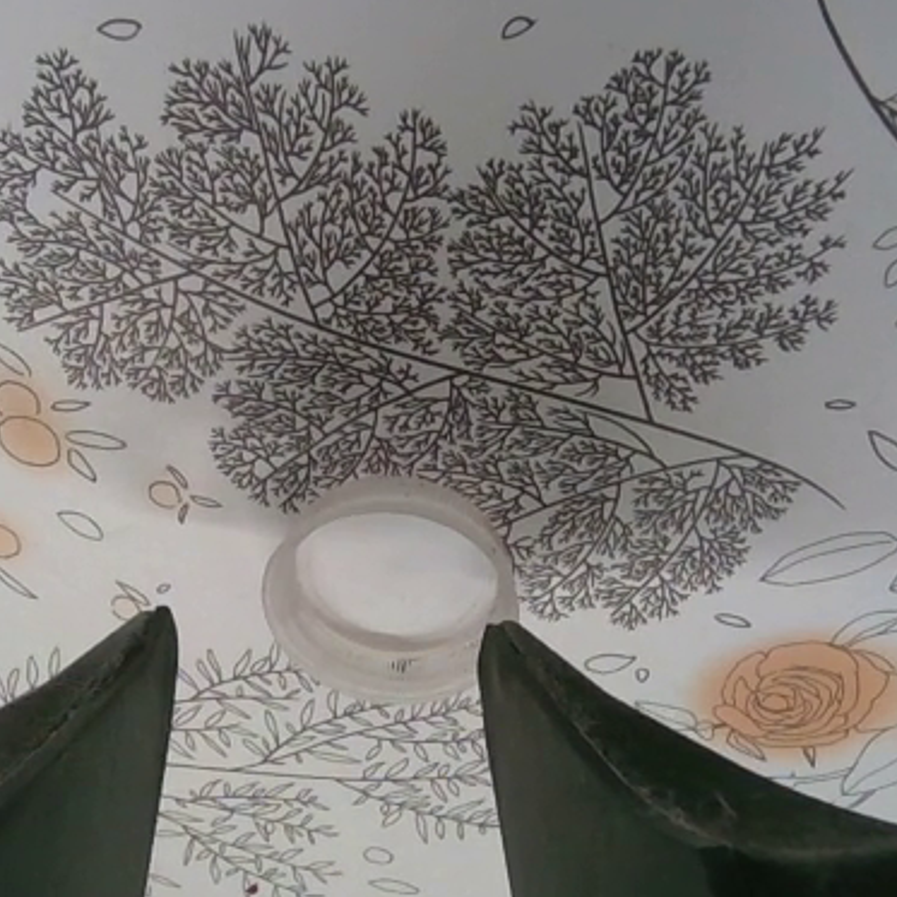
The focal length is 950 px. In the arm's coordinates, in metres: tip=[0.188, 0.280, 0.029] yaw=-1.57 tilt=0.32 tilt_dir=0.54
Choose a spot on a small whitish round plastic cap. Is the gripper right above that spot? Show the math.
Small whitish round plastic cap: pixel (388, 578)
Spot straight below the gripper: (346, 562)
Offset right in the image ≈ 0.007 m
Offset up in the image ≈ -0.003 m
Image right, in the arm's axes = (cos(yaw), sin(yaw)) = (cos(-1.57), sin(-1.57)) = (0.001, -1.000)
Image up, in the arm's axes = (-sin(yaw), cos(yaw)) = (1.000, 0.001)
Move = offset right * image right + offset up * image up = 0.007 * (0.001, -1.000) + (-0.003) * (1.000, 0.001) = (-0.003, -0.007) m
Goal = tip + move = (0.188, 0.280) + (-0.003, -0.007) = (0.185, 0.273) m
Distance to move = sqrt((-0.003)^2 + (-0.007)^2) = 0.008 m
Lined up (within 0.02 m)? 0.008 < 0.02, so yes
